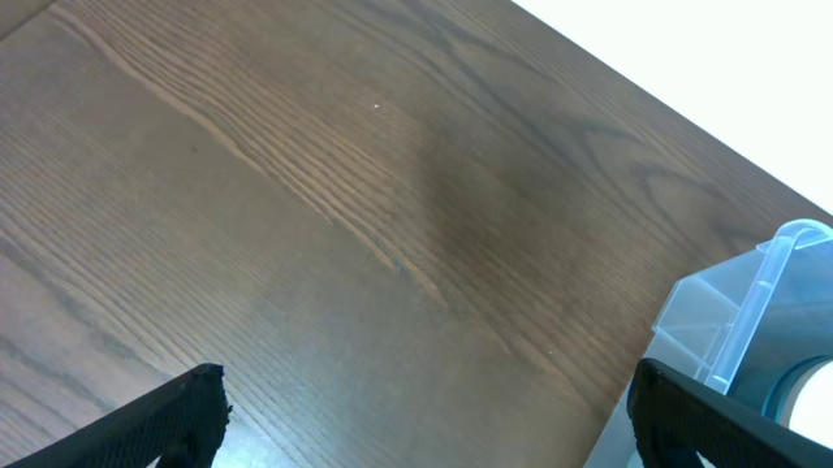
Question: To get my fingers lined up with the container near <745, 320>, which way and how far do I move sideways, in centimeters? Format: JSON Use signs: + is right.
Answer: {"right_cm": 22.3}

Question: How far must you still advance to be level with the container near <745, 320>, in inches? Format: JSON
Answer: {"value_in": 6.3}

